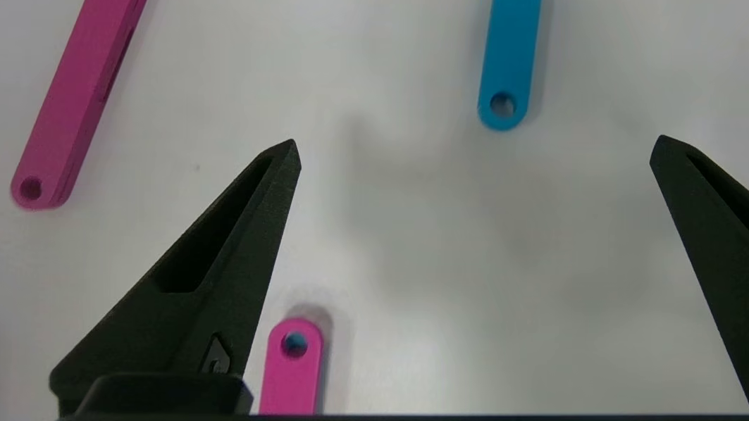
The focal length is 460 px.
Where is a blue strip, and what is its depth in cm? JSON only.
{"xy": [515, 20], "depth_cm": 17.0}
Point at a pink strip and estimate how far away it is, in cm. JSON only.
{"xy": [92, 63], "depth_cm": 17.6}
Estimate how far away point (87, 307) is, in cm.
17.7
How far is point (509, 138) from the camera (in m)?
0.17
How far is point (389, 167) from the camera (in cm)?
17.6
